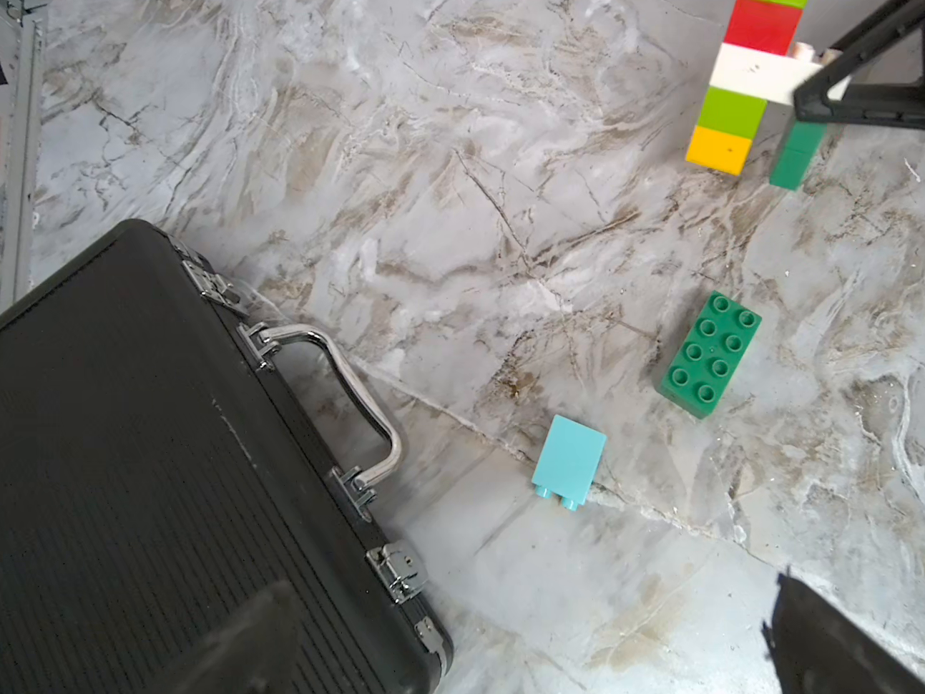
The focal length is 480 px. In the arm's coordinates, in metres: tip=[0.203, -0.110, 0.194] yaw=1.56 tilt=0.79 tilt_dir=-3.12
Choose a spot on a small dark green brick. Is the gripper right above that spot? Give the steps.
Small dark green brick: at (795, 161)
Spot straight below the gripper: (546, 540)
Gap right in the picture ≈ 0.145 m
Gap up in the picture ≈ 0.190 m
Picture right, in the arm's axes = (cos(yaw), sin(yaw)) = (cos(1.56), sin(1.56)) = (0.011, 1.000)
Picture up, in the arm's axes = (-sin(yaw), cos(yaw)) = (-1.000, 0.011)
Move = gap right × picture right + gap up × picture up = 0.145 × (0.011, 1.000) + 0.190 × (-1.000, 0.011) = (-0.188, 0.147) m
Goal = tip + move = (0.203, -0.110) + (-0.188, 0.147) = (0.015, 0.037) m
Length of the move = √((-0.188)² + 0.147²) = 0.239 m
Lined up (within 0.02 m)? 0.239 ≥ 0.02, so no
